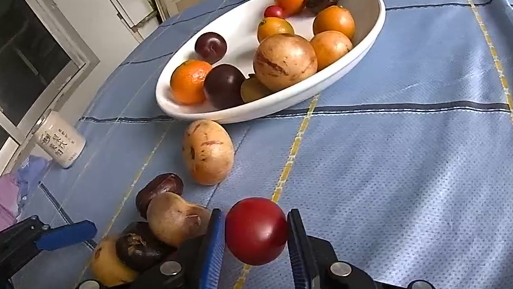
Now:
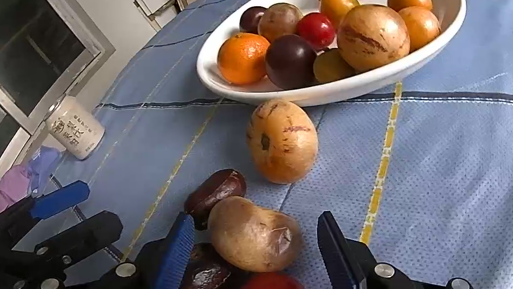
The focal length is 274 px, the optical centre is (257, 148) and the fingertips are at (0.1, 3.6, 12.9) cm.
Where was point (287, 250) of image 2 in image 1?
[197, 232]
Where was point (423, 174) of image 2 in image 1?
[317, 177]
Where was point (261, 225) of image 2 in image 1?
[178, 212]
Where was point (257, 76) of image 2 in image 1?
[200, 98]
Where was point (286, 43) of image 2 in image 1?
[219, 71]
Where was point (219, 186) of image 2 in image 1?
[158, 185]
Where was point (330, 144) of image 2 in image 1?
[249, 153]
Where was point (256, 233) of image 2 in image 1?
[174, 217]
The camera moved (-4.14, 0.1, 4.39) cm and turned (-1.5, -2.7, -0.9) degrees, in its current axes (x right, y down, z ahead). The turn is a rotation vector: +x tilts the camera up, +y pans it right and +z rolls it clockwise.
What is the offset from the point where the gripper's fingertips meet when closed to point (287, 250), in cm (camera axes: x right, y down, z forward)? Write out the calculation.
Match in image 1: (197, 232)
Lens distortion: small
With the camera's turn undone = (197, 232) rotated by (1.5, 2.7, 0.9) degrees = (210, 223)
Shift in x = 210 - 287 = -77 px
Pixels from centre = 210 - 257 = -47 px
Depth = (focal length * move right - pixels from centre * move ahead) / shift = (274 * (-4.14) - (-47) * 4.39) / (-77) = (-1134.36 - (-206.33)) / (-77) = -928.03 / (-77) = 12.1 cm
Right of the camera: about 1.4 cm
Down from the camera: about 4.7 cm
From the fingertips = (right, down, depth) - fingertips = (1.4, 4.7, 12.1) - (0.1, 3.6, 12.9) = (1.3, 1.1, -0.8) cm
Would the fingertips close on that exact spot? yes
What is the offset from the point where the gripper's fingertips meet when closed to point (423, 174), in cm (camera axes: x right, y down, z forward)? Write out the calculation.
Match in image 1: (317, 177)
Lens distortion: too large to triangulate
Depth by eye: about 12.4 cm
Right of the camera: about 8.7 cm
Down from the camera: about 1.3 cm
From the fingertips = (right, down, depth) - fingertips = (8.7, 1.3, 12.4) - (0.1, 3.6, 12.9) = (8.6, -2.3, -0.5) cm
Would the fingertips close on that exact spot? no
